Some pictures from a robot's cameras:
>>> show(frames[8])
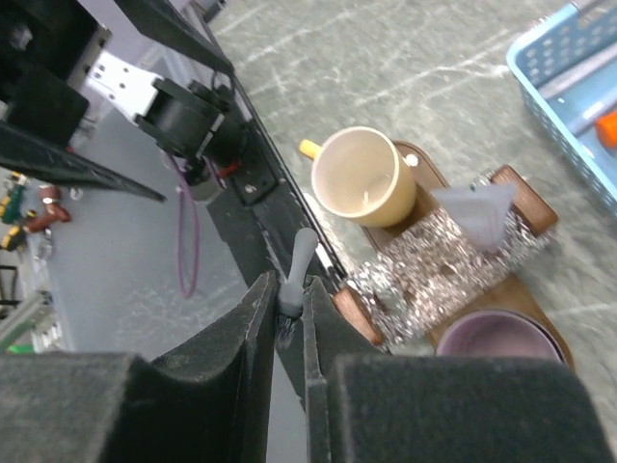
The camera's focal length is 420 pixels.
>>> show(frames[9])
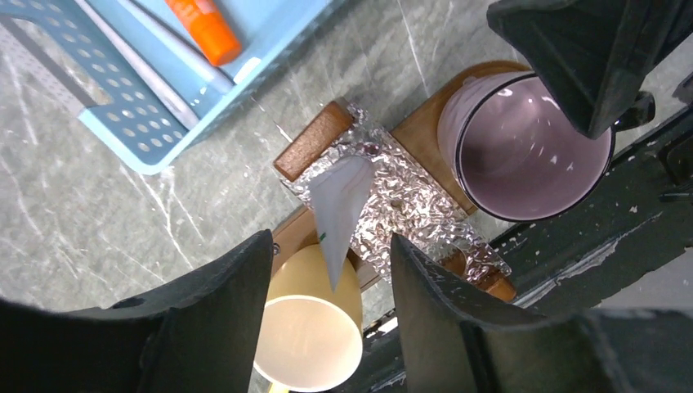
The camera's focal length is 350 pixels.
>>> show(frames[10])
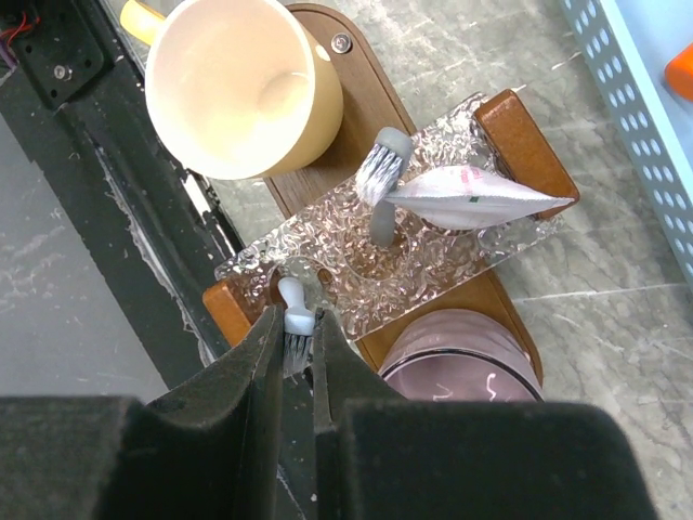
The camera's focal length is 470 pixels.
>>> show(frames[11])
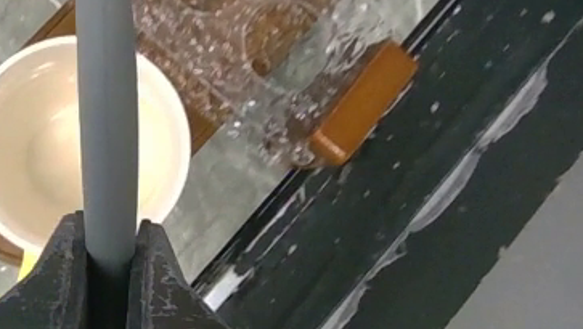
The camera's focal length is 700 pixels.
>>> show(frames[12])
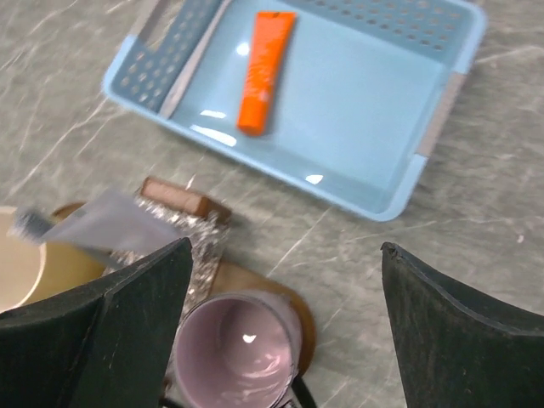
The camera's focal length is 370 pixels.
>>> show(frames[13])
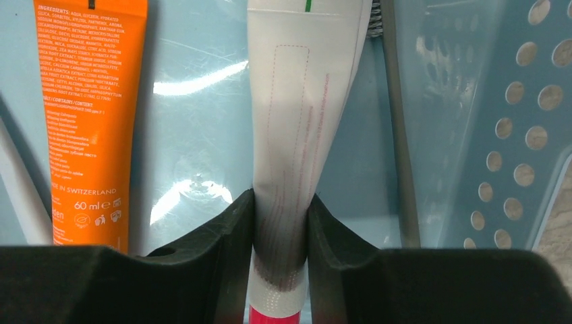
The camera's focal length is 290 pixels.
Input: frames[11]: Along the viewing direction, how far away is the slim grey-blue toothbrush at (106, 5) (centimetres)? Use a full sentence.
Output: The camera sees the slim grey-blue toothbrush at (106, 5) at a depth of 9.7 centimetres.
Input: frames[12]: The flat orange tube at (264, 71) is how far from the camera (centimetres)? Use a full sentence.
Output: Looking through the camera, the flat orange tube at (264, 71) is about 38.9 centimetres away.
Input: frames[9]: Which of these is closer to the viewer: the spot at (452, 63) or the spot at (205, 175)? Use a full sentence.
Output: Between the spot at (452, 63) and the spot at (205, 175), the lens is nearest to the spot at (452, 63).
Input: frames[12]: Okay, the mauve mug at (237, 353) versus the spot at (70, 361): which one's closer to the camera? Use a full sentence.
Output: Comparing the mauve mug at (237, 353) with the spot at (70, 361), the nearer to the camera is the spot at (70, 361).
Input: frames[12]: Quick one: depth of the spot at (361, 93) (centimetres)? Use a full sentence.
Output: From the lens, the spot at (361, 93) is about 39.3 centimetres away.
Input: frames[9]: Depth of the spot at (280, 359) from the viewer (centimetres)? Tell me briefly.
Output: The spot at (280, 359) is at a depth of 26.1 centimetres.
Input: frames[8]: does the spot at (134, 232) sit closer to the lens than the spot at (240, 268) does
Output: No
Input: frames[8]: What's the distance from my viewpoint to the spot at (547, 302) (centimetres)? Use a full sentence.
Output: The distance between the lens and the spot at (547, 302) is 38.9 centimetres.
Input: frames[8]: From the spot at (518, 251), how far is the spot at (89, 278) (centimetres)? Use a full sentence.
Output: Measured point to point, the spot at (518, 251) and the spot at (89, 278) are 66.9 centimetres apart.
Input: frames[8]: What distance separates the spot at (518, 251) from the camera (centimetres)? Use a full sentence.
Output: The spot at (518, 251) appears at a camera distance of 33.0 centimetres.
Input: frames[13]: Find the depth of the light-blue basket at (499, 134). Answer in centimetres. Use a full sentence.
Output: The distance from the camera to the light-blue basket at (499, 134) is 12.6 centimetres.
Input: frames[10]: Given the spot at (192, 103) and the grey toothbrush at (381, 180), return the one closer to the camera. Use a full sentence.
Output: Of the two, the spot at (192, 103) and the grey toothbrush at (381, 180), the one nearest the camera is the grey toothbrush at (381, 180).
